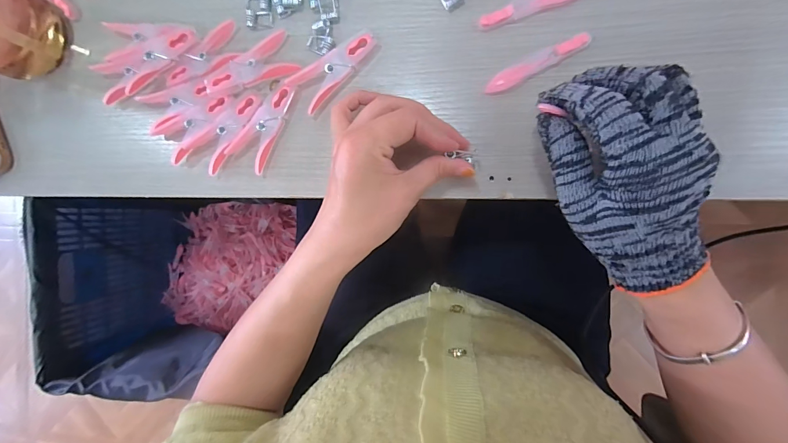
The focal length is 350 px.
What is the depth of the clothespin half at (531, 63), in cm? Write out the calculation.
Opposite edges: (484, 91), (590, 35)
True size ≈ 9.0 cm
Apparent size = √((590 − 484)² + (91 − 35)²) = 120 px
Distance = focal length × true size / apparent size = 350 × 9.0 / 120 = 26.2 cm
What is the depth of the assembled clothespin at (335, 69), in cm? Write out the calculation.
Opposite edges: (297, 86), (369, 32)
True size ≈ 7.3 cm
Apparent size = √((369 − 297)² + (86 − 32)²) = 90 px
Distance = focal length × true size / apparent size = 350 × 7.3 / 90 = 28.4 cm
